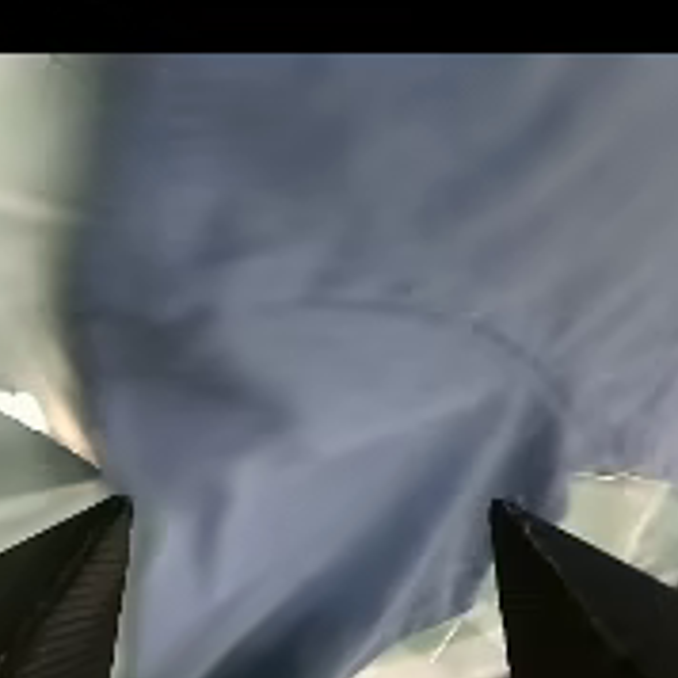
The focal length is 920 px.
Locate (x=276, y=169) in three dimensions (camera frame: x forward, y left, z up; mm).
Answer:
(162, 11, 30)

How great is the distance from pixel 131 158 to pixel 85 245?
16 millimetres

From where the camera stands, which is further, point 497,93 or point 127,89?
point 497,93

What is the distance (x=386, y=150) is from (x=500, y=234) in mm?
54

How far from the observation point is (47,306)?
0.148 meters

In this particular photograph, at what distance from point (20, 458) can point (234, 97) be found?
74 mm

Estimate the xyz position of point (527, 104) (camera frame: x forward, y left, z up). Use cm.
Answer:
(20.0, -4.0, 5.0)

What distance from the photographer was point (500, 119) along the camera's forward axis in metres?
0.196

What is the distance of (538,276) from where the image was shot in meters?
0.247

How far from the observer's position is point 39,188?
0.136 m

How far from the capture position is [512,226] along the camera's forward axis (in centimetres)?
22.4

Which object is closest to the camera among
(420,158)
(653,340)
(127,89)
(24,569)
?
(24,569)

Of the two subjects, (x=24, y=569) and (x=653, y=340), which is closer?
(x=24, y=569)

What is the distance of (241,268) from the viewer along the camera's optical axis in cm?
17.0

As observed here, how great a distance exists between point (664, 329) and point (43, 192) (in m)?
0.251

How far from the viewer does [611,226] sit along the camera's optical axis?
258mm

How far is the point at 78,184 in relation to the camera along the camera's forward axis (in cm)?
13.9

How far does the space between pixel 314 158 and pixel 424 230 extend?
42 mm

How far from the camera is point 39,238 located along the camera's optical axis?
0.461 feet

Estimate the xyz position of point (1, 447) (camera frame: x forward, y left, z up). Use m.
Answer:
(0.158, 0.059, -0.019)

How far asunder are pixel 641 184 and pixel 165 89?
0.160 metres

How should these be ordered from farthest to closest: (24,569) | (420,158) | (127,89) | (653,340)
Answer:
1. (653,340)
2. (420,158)
3. (127,89)
4. (24,569)
